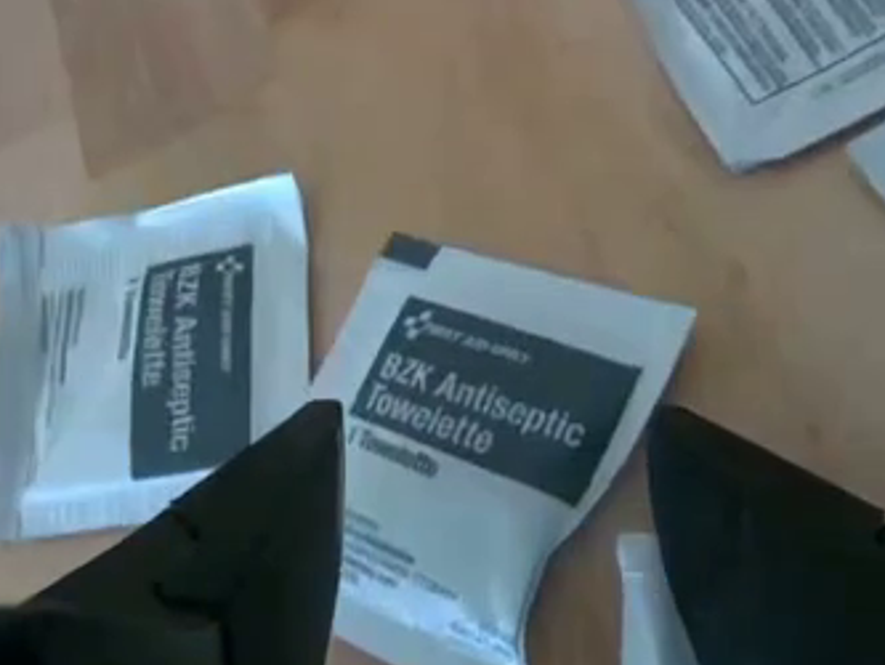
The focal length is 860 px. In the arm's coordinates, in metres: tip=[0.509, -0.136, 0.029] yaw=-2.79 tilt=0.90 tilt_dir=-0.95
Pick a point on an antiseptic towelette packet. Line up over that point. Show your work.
Antiseptic towelette packet: at (485, 448)
Where the gripper would land: (516, 453)
Gap right in the picture ≈ -0.004 m
Gap up in the picture ≈ 0.001 m
Picture right, in the arm's axes = (cos(yaw), sin(yaw)) = (cos(-2.79), sin(-2.79)) = (-0.939, -0.344)
Picture up, in the arm's axes = (-sin(yaw), cos(yaw)) = (0.344, -0.939)
Move = gap right × picture right + gap up × picture up = -0.004 × (-0.939, -0.344) + 0.001 × (0.344, -0.939) = (0.004, 0.000) m
New position = tip + move = (0.509, -0.136) + (0.004, 0.000) = (0.513, -0.136) m
Distance to move = √(0.004² + 0.000²) = 0.004 m
Already lined up (within 0.02 m)? 0.004 < 0.02, so yes
